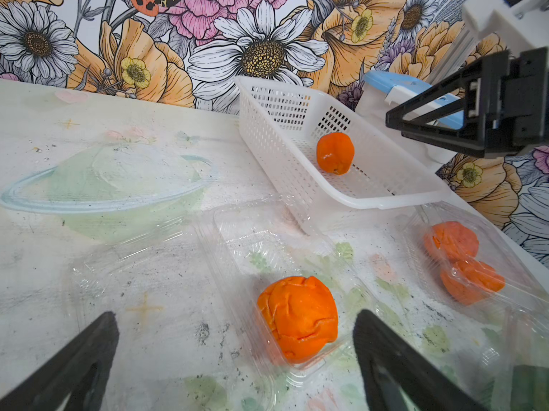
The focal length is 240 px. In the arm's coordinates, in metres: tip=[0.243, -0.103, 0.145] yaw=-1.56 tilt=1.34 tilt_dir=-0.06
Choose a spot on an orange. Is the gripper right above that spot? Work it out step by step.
Orange: at (298, 307)
Going straight down, the gripper lands at: (189, 403)
Error right in the picture ≈ 0.076 m
Error up in the picture ≈ 0.054 m
Picture right, in the arm's axes = (cos(yaw), sin(yaw)) = (cos(-1.56), sin(-1.56)) = (0.011, -1.000)
Picture up, in the arm's axes = (-sin(yaw), cos(yaw)) = (1.000, 0.011)
Move = error right * picture right + error up * picture up = 0.076 * (0.011, -1.000) + 0.054 * (1.000, 0.011) = (0.055, -0.075) m
New position = tip + move = (0.243, -0.103) + (0.055, -0.075) = (0.298, -0.178) m
Length of the move = sqrt(0.055^2 + (-0.075)^2) = 0.093 m
Lined up (within 0.02 m)? 0.093 >= 0.02, so no
